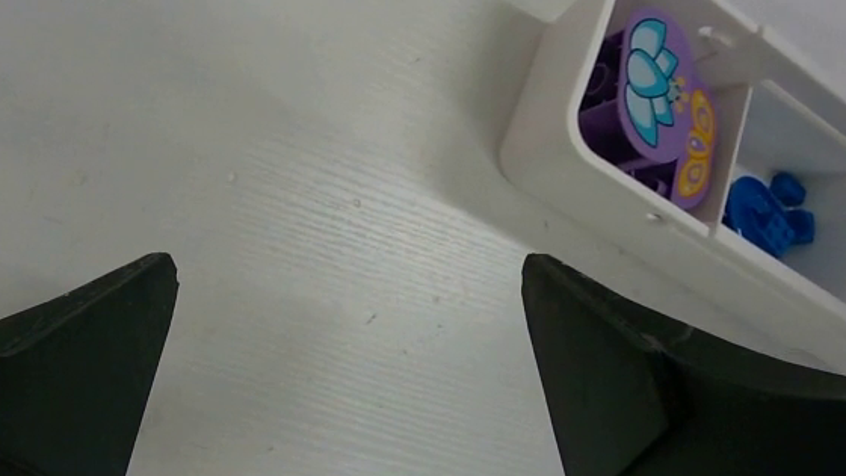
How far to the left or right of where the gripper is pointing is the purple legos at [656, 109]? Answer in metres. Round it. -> right by 0.11 metres
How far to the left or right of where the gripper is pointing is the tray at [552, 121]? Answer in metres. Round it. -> right by 0.07 metres
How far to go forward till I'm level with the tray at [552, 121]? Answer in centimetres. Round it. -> 7 centimetres
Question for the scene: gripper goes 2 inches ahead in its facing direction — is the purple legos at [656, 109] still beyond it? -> yep
